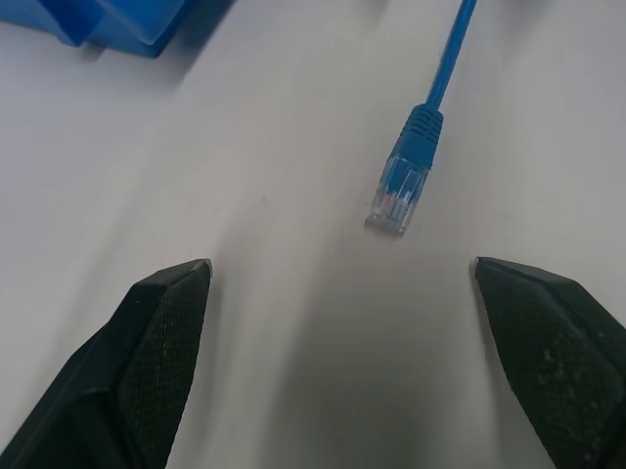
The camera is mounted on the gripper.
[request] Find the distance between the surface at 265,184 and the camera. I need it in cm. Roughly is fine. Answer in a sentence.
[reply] The distance between the lens and the surface at 265,184 is 13 cm.
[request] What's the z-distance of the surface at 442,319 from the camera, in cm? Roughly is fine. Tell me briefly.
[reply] The surface at 442,319 sits 10 cm from the camera.
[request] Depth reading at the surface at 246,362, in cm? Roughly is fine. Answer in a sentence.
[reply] The camera is separated from the surface at 246,362 by 11 cm.
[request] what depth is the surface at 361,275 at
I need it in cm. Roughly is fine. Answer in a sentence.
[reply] The distance between the lens and the surface at 361,275 is 11 cm.
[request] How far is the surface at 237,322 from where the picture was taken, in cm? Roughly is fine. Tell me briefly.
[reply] The scene depth at the surface at 237,322 is 11 cm.
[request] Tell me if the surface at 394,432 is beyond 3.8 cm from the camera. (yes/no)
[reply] yes
